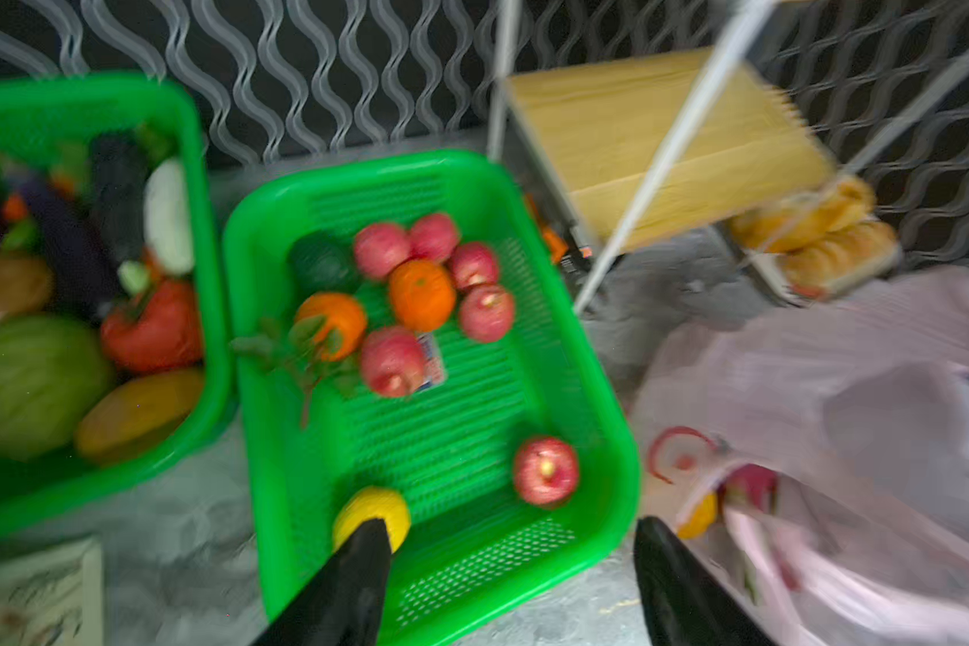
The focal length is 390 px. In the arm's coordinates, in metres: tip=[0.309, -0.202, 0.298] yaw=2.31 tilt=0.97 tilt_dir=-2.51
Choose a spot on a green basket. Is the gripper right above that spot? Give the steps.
Green basket: pixel (487, 550)
Going straight down, the gripper lands at: (462, 546)
Offset right in the image ≈ 0.021 m
Offset up in the image ≈ -0.003 m
Image right, in the arm's axes = (cos(yaw), sin(yaw)) = (cos(2.31), sin(2.31)) = (-0.674, 0.739)
Image up, in the arm's axes = (-sin(yaw), cos(yaw)) = (-0.739, -0.674)
Move = offset right * image right + offset up * image up = 0.021 * (-0.674, 0.739) + (-0.003) * (-0.739, -0.674) = (-0.012, 0.018) m
New position = tip + move = (0.309, -0.202) + (-0.012, 0.018) = (0.297, -0.184) m
Distance to move = sqrt((-0.012)^2 + 0.018^2) = 0.022 m
Lined up (within 0.02 m)? 0.022 >= 0.02, so no
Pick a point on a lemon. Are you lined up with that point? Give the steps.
Lemon: pixel (376, 503)
Going straight down, the gripper lands at: (462, 546)
Offset right in the image ≈ -0.070 m
Offset up in the image ≈ 0.029 m
Image right, in the arm's axes = (cos(yaw), sin(yaw)) = (cos(2.31), sin(2.31)) = (-0.674, 0.739)
Image up, in the arm's axes = (-sin(yaw), cos(yaw)) = (-0.739, -0.674)
Move = offset right * image right + offset up * image up = -0.070 * (-0.674, 0.739) + 0.029 * (-0.739, -0.674) = (0.026, -0.071) m
New position = tip + move = (0.309, -0.202) + (0.026, -0.071) = (0.335, -0.273) m
Distance to move = sqrt(0.026^2 + (-0.071)^2) = 0.076 m
Lined up (within 0.02 m)? 0.076 >= 0.02, so no
